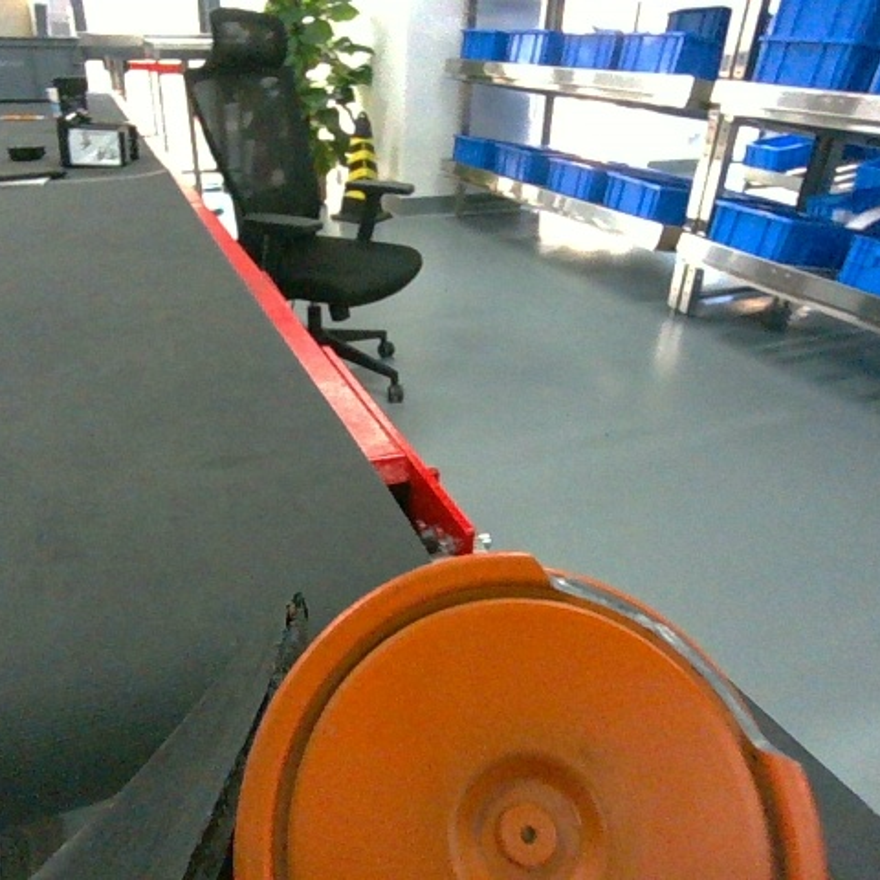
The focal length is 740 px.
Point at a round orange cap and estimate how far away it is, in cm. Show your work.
Location: (514, 736)
Edge pixels: (264, 715), (752, 715)
Size in the image = 752 - 264 = 488 px
True size: about 4.4 cm
Distance = focal length * true size / size in the image = 740 * 4.4 / 488 = 6.7 cm
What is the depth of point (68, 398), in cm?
64.7
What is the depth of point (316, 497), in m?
0.521
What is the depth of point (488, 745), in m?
0.065
